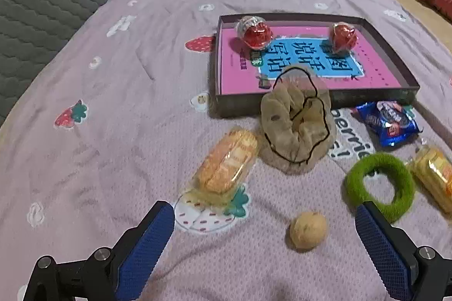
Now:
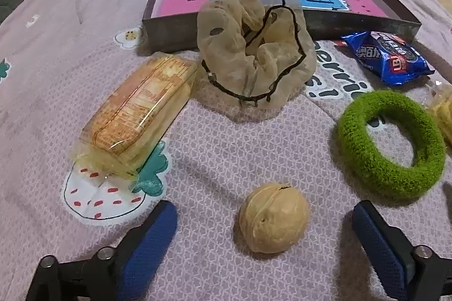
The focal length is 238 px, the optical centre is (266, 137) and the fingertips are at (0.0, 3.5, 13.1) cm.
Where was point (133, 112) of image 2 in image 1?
[228, 169]
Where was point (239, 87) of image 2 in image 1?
[289, 153]
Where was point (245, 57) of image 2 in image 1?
[292, 133]
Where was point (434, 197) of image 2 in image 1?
[406, 221]
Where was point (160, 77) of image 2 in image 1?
[241, 146]
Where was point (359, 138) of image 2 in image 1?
[358, 186]
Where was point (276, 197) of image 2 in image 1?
[310, 218]
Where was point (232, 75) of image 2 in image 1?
[285, 146]
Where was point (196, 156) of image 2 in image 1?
[265, 195]
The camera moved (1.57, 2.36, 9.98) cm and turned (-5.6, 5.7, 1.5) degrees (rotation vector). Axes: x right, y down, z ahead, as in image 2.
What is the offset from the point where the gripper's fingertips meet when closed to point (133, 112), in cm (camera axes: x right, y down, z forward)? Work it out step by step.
Same point in image 1: (228, 169)
Lens distortion: too large to triangulate
Depth ≈ 11.3 cm
Right of the camera ≈ -7.2 cm
Down from the camera ≈ -1.3 cm
From the fingertips = (right, down, depth) - fingertips = (-7.2, -1.3, 11.3) - (0.0, 3.5, 13.1) = (-7.2, -4.8, -1.8) cm
Is that point where the fingertips would close? no
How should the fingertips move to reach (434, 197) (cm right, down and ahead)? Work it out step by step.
Same point in image 1: (406, 221)
Lens distortion: large, but it has little effect on this depth
Corrected for the turn = (406, 221) rotated by (5.6, -5.7, -1.5) degrees = (374, 189)
Shift in x = 374 - 434 = -60 px
Pixels from centre = 374 - 266 = 108 px
Depth = (focal length · move right - pixels from centre · move ahead) / shift = (238 · 1.57 - 108 · 9.98) / (-60) = (373.66 - 1077.84) / (-60) = -704.18 / (-60) = 11.7 cm
Right of the camera ≈ 10.4 cm
Down from the camera ≈ 3.8 cm
From the fingertips = (right, down, depth) - fingertips = (10.4, 3.8, 11.7) - (0.0, 3.5, 13.1) = (10.4, 0.3, -1.4) cm
Is that point where the fingertips would close? no
